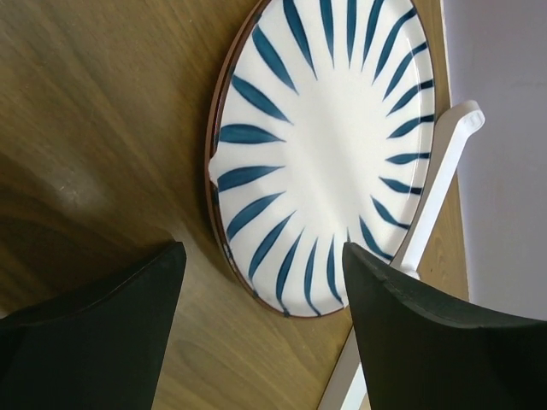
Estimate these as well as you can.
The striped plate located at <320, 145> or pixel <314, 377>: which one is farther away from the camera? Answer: Pixel <314, 377>.
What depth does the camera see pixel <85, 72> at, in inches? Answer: That's 4.4 in.
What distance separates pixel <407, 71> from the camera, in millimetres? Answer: Roughly 230 mm from the viewpoint.
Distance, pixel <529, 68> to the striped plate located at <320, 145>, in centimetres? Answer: Just about 20.3 cm.
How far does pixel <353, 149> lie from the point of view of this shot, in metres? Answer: Somewhere near 0.216 m.
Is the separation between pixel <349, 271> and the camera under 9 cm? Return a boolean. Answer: false
